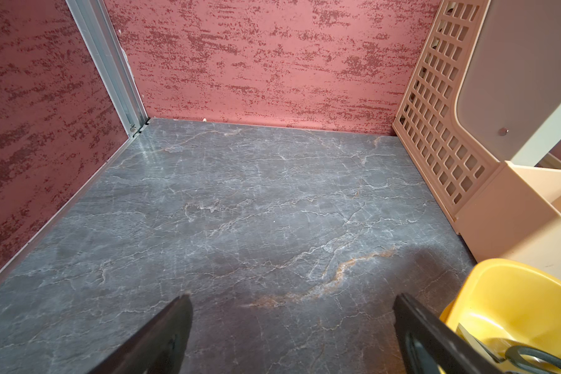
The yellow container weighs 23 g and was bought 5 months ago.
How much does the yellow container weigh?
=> The yellow container weighs 23 g.
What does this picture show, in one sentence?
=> It shows a mostly bare, grey marble-patterned surface against a reddish wall, with a beige lattice-sided plastic item and a yellow container on the right.
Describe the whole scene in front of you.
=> I'm looking at a dark grey, marble-patterned surface with pale and brownish veins, and a mottled red-pink wall behind it. On the right there is a beige plastic piece with a lattice of square holes, and below it a yellow container holding something with a dark, curved handle. The dark tips of my gripper show at the bottom edge, and a metallic strip runs up the corner on the left.
How far is the black scissor handle at (x=529, y=356) laterally from where the fingertips are?
=> Right: 18.6 centimetres.
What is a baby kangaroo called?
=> A joey.
Determine if the end effector, advanced 1.7 centimetres along its pointing direction, would still be short of the black scissor handle at (x=529, y=356). True or false?
=> True.
